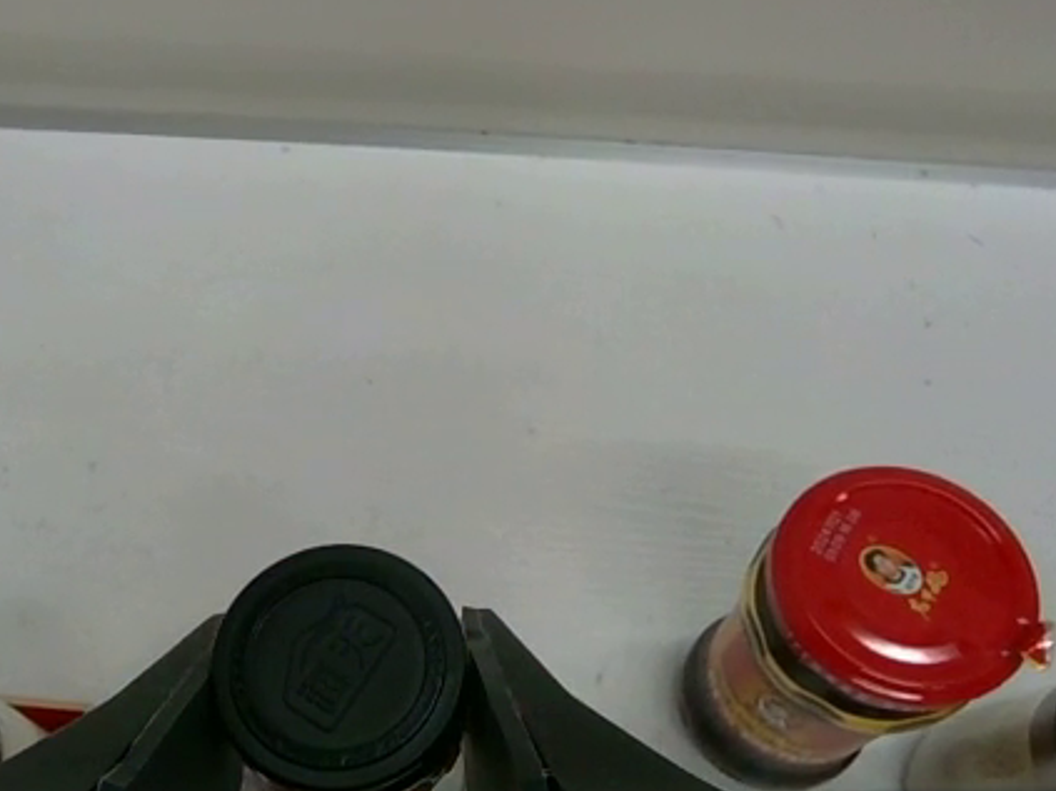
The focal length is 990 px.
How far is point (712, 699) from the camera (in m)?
0.33
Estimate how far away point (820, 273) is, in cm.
45.4
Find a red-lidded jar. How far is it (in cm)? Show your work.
Position in the image: (889, 610)
Opposite edges: (789, 506), (903, 729)
Size in the image = sqrt((903 - 789)^2 + (729 - 506)^2) = 250 px
Real size: about 6.4 cm
Distance = focal length * real size / size in the image = 990 * 6.4 / 250 = 25.3 cm
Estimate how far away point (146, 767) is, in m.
0.09
